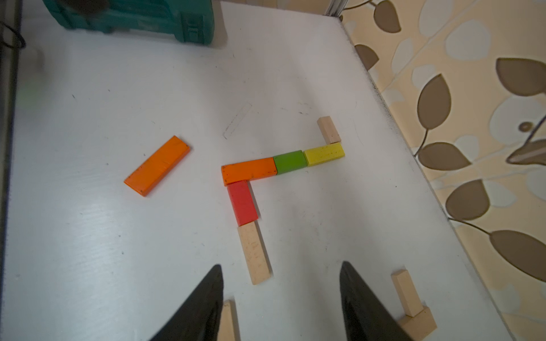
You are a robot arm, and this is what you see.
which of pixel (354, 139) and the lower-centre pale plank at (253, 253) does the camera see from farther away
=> Pixel (354, 139).
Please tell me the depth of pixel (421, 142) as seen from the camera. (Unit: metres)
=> 0.461 meters.
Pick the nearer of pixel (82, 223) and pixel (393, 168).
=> Pixel (82, 223).
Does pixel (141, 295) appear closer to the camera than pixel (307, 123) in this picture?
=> Yes.
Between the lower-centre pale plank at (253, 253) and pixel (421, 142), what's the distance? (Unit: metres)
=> 0.457 meters.
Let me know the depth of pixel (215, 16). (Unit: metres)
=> 0.443 meters.
